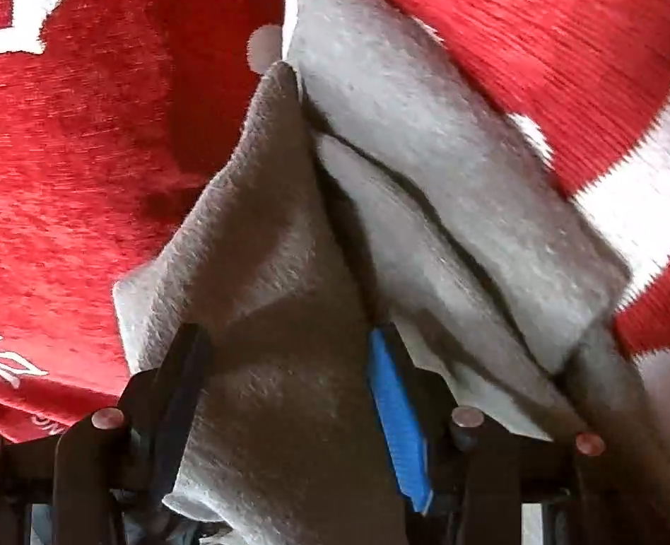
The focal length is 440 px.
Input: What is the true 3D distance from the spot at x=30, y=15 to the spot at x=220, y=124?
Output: about 0.138 m
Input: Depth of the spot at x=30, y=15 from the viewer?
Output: about 0.154 m
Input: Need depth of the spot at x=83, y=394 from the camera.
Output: about 0.499 m
